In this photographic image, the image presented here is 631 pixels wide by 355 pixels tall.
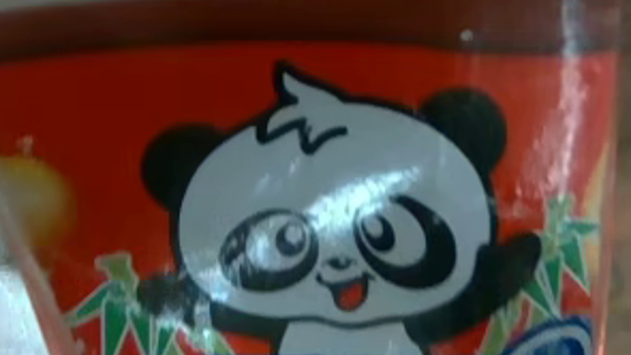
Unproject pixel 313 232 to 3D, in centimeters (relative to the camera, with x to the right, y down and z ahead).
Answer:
(0.0, 0.5, 6.4)

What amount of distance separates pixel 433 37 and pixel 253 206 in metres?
0.02

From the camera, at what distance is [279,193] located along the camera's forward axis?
62 mm

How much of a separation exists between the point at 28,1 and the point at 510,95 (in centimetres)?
4.0

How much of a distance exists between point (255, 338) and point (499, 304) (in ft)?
0.08

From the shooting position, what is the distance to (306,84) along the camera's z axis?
5.8 cm

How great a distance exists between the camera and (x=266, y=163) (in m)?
0.06

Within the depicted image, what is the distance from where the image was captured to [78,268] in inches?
2.63

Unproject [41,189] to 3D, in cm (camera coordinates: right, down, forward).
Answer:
(-2.4, 0.1, 6.3)

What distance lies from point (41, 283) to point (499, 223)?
0.04 metres

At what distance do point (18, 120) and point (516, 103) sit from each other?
0.140ft

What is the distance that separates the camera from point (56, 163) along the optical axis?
6.1 centimetres

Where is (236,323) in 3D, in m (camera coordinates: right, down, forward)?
(-0.008, 0.015, 0.070)

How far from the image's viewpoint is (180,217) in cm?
6.4

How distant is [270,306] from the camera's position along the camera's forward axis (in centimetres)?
6.9

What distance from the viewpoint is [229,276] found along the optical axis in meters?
0.07

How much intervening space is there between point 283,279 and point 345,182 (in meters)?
0.01

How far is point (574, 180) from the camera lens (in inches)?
2.55
